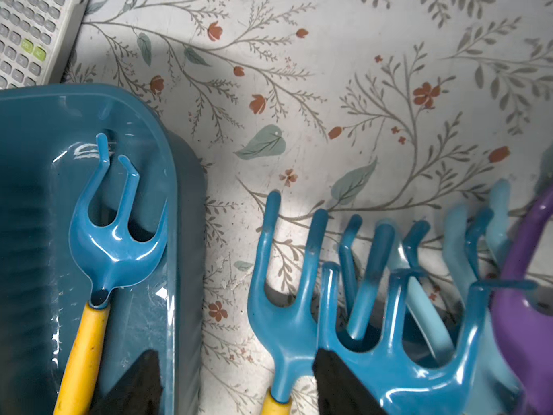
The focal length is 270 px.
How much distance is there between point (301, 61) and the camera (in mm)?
177

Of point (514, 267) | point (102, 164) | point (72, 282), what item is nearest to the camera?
point (514, 267)

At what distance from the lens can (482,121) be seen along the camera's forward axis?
0.551ft

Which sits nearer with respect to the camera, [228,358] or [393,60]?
[393,60]

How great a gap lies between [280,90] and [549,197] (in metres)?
0.16

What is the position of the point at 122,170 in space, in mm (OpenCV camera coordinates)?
(-118, -27, 192)

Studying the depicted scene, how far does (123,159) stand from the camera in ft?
0.62

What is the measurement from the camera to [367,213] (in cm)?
17.7

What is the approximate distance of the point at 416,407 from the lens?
0.491ft

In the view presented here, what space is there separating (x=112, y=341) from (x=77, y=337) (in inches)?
1.05

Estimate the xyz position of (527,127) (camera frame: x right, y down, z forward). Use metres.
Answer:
(0.133, -0.040, 0.166)

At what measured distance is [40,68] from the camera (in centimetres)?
19.1

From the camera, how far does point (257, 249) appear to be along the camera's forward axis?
0.18 metres

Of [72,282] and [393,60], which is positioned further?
[72,282]

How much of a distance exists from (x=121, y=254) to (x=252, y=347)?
0.12 m

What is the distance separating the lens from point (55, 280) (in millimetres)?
207

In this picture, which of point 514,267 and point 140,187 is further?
point 140,187

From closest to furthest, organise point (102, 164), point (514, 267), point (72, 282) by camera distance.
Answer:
point (514, 267)
point (102, 164)
point (72, 282)

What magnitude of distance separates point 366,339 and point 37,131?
0.830 feet

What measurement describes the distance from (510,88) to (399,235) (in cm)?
9.2

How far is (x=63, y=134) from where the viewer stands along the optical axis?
18.5 centimetres

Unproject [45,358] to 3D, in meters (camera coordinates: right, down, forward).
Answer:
(-0.194, 0.118, 0.202)

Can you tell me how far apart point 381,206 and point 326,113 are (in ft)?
0.21
